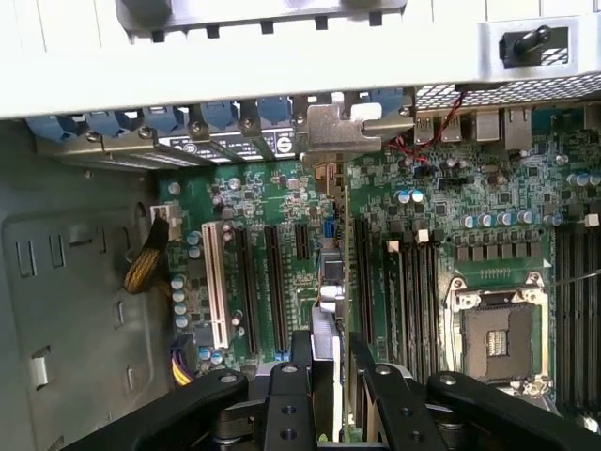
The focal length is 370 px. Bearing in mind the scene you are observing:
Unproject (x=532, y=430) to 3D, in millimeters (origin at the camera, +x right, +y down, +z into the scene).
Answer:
(50, 43, 79)

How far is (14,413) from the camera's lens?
0.13 metres

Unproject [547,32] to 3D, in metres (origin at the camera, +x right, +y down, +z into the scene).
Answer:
(0.068, -0.054, 0.100)

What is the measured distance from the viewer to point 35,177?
14.4cm

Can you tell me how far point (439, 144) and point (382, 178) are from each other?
44 mm

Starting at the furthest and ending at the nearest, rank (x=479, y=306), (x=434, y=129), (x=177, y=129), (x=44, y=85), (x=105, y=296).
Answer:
(x=479, y=306) → (x=434, y=129) → (x=105, y=296) → (x=177, y=129) → (x=44, y=85)

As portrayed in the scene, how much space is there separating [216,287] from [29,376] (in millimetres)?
123

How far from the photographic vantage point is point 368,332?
0.26 metres

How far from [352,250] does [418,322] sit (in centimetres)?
7.0

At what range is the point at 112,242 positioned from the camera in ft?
0.66

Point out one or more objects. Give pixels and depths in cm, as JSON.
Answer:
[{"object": "gpu", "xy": [331, 277], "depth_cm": 14.8}, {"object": "green motherboard", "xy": [254, 192], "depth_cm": 25.5}, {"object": "open CPU socket", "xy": [497, 340], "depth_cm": 26.6}]

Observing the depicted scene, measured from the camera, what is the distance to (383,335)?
0.27 m

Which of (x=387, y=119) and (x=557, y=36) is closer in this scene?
(x=557, y=36)

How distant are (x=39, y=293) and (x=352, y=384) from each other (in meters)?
0.12

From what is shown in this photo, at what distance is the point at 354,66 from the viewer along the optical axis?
0.332 ft

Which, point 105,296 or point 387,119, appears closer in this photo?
point 387,119

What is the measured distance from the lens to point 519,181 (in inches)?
10.10

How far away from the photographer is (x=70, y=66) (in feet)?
0.33
